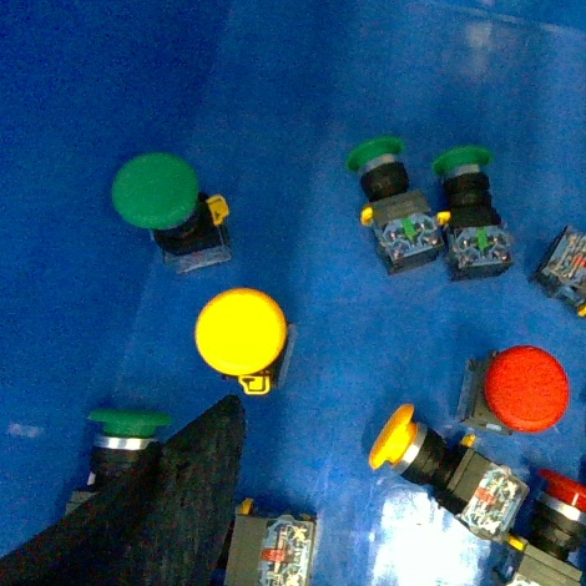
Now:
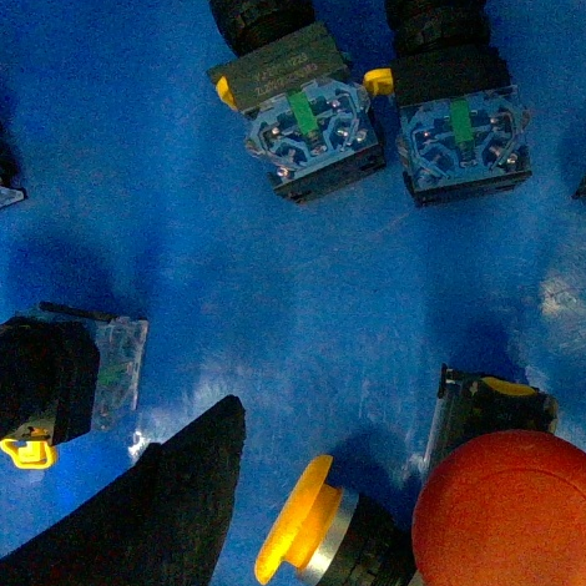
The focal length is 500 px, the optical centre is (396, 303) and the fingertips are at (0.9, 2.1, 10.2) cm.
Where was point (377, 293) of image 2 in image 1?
[430, 324]
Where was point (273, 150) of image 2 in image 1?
[392, 243]
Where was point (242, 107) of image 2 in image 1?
[379, 222]
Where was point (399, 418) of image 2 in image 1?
[440, 395]
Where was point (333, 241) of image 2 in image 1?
[408, 295]
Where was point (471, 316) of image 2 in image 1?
[479, 337]
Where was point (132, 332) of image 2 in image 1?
[294, 333]
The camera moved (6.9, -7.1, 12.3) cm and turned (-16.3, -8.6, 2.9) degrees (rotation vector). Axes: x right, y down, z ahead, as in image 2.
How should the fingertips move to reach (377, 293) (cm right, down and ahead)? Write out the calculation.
Same point in image 1: (430, 324)
Lens distortion: small
Corrected for the turn = (430, 324) rotated by (16.3, 8.6, -2.9) degrees = (507, 174)
Shift in x = 507 − 377 = 130 px
Pixels from centre = 507 − 396 = 111 px
Depth = (focal length × move right − pixels from centre × move ahead) / shift = (500 × 6.9 − 111 × 12.3) / 130 = (3450 − 1365.3) / 130 = 2084.7 / 130 = 16.0 cm
Right of the camera = (x − centre x) × depth / focal length = (377 − 396) × 16.0 / 500 = -0.6 cm
Down from the camera = (y − centre y) × depth / focal length = (293 − 303) × 16.0 / 500 = -0.3 cm
From the fingertips = (right, down, depth) − fingertips = (-0.6, -0.3, 16.0) − (0.9, 2.1, 10.2) = (-1.5, -2.4, 5.8) cm
Would closing now pinch that exact spot? no
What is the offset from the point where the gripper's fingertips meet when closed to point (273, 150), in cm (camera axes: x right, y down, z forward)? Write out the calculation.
Same point in image 1: (392, 243)
Lens distortion: small
Corrected for the turn = (392, 243) rotated by (16.3, 8.6, -2.9) degrees = (464, 86)
Shift in x = 464 − 273 = 191 px
Pixels from centre = 464 − 396 = 68 px
Depth = (focal length × move right − pixels from centre × move ahead) / shift = (500 × 6.9 − 68 × 12.3) / 191 = (3450 − 836.4) / 191 = 2613.6 / 191 = 13.7 cm
Right of the camera = (x − centre x) × depth / focal length = (273 − 396) × 13.7 / 500 = -3.4 cm
Down from the camera = (y − centre y) × depth / focal length = (150 − 303) × 13.7 / 500 = -4.2 cm
From the fingertips = (right, down, depth) − fingertips = (-3.4, -4.2, 13.7) − (0.9, 2.1, 10.2) = (-4.3, -6.3, 3.5) cm
Would closing now pinch that exact spot? no
